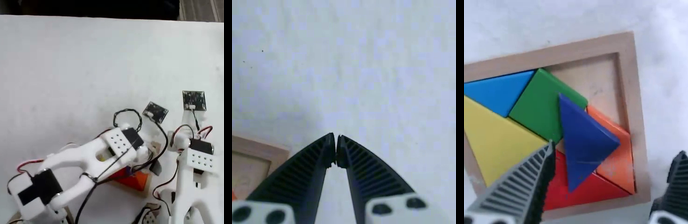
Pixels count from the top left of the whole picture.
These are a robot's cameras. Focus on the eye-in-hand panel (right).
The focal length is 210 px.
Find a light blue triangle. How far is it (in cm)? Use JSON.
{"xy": [495, 91], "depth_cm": 12.5}
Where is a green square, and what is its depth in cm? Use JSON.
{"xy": [537, 107], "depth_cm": 12.8}
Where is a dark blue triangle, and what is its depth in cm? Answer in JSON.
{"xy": [581, 140], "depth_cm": 13.0}
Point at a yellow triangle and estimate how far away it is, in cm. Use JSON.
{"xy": [492, 140], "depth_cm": 13.4}
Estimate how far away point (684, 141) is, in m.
0.148
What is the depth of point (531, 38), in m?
0.125
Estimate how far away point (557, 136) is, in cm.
13.4
